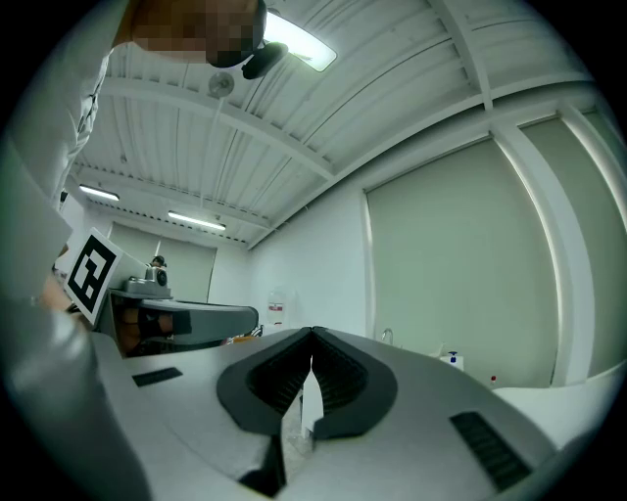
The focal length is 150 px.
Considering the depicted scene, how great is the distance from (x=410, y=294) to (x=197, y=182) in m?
3.358

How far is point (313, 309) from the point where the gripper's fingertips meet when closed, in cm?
175.6

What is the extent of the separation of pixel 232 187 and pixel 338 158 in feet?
5.830

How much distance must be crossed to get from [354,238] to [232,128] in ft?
6.232

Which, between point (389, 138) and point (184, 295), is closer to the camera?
point (389, 138)

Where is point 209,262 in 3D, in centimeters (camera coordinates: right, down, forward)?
(-304.1, 31.5, 375.9)

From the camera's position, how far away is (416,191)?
4.156ft

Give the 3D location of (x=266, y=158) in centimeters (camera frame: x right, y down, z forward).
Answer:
(-62.8, -125.5, 172.9)

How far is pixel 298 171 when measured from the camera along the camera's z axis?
1.947m

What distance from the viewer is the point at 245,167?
1856 mm

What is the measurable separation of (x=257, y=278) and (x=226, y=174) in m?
2.448

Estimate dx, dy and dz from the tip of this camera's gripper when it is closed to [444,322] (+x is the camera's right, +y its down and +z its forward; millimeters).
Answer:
(987, 479, 727)

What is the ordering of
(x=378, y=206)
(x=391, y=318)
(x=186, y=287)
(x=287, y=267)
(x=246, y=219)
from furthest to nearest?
(x=186, y=287) → (x=246, y=219) → (x=287, y=267) → (x=378, y=206) → (x=391, y=318)

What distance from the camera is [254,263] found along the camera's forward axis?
4.022 meters

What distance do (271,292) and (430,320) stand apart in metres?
1.880

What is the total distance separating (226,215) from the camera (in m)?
2.643

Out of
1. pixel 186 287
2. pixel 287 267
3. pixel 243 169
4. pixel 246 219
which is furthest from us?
pixel 186 287

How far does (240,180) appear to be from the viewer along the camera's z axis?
2085mm

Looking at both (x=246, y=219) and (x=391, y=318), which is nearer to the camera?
(x=391, y=318)

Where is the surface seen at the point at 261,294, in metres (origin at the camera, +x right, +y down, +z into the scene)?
(-1.175, 0.938, 3.110)

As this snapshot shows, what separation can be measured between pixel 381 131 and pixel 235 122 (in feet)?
4.976

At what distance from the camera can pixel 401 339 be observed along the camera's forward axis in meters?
1.041

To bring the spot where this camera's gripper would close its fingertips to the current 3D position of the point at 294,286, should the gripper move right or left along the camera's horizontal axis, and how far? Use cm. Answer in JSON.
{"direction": "left", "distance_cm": 28.8}

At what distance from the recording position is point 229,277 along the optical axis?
3963 millimetres

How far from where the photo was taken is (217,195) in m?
2.362

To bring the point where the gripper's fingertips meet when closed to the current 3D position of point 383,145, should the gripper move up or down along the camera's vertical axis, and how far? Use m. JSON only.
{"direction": "up", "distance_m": 1.184}

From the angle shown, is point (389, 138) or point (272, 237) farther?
point (272, 237)
